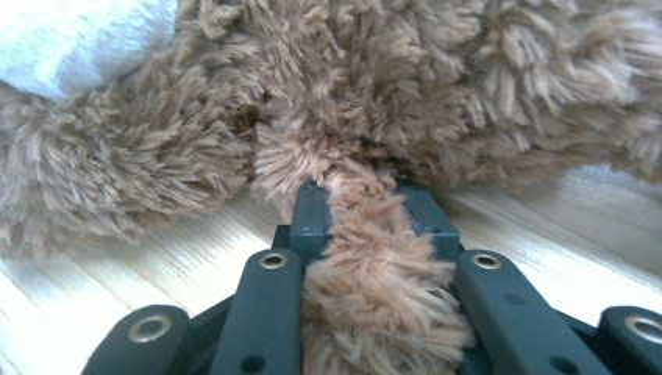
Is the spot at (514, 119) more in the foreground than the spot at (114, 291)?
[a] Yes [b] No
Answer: [a]
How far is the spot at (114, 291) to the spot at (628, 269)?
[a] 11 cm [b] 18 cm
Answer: [b]
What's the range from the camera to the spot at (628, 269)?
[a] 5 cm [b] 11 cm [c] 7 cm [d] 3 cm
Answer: [b]
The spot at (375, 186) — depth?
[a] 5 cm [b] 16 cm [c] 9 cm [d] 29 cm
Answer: [c]
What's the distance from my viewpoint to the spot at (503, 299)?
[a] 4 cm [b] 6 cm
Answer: [b]
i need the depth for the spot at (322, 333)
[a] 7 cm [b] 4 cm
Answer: [a]
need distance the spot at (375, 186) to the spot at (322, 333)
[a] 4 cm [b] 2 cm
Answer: [a]
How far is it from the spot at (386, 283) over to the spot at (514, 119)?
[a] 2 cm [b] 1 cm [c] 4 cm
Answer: [c]
